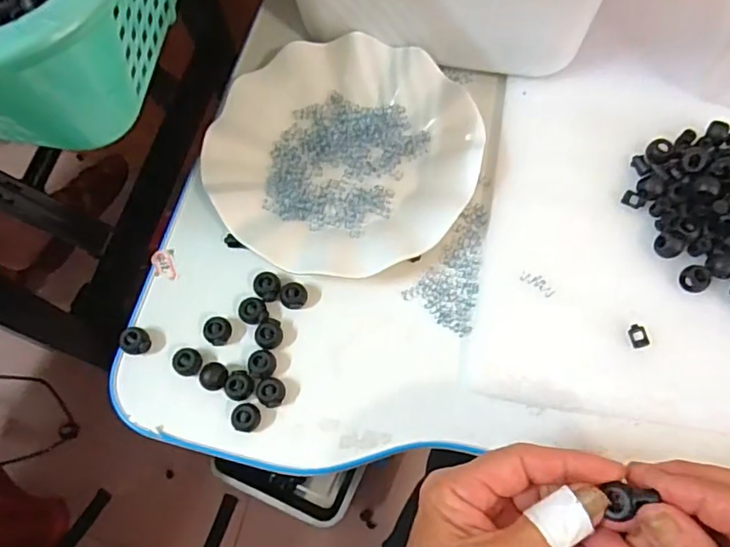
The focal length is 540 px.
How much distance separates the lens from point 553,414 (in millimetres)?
336

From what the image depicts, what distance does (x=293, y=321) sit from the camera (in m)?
0.364

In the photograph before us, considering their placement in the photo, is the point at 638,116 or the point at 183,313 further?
the point at 638,116

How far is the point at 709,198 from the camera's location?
358mm

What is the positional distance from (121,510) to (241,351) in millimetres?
817

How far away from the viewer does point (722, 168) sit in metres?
0.362

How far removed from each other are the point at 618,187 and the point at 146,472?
3.124 ft

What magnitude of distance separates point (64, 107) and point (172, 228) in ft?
0.433

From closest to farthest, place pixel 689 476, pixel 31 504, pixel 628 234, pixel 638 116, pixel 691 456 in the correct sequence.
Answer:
pixel 689 476 < pixel 691 456 < pixel 628 234 < pixel 638 116 < pixel 31 504

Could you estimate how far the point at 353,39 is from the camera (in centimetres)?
41.6

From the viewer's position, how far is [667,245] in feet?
1.162

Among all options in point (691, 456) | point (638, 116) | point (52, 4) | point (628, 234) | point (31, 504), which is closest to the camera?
point (52, 4)

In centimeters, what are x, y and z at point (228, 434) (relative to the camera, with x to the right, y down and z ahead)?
(-8.6, 10.2, 33.7)

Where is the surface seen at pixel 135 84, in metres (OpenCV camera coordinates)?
(-0.114, -0.093, 0.284)

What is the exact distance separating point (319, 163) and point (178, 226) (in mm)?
109

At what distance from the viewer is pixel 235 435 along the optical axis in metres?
0.337

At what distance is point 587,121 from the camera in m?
0.406

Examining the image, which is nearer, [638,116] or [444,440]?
[444,440]

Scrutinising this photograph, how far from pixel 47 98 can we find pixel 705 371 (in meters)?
0.397

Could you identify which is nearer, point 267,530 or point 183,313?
point 183,313

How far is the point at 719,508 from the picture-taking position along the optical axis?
214 millimetres

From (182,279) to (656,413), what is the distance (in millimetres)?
323

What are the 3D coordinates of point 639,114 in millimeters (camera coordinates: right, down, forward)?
(204, -117, 411)
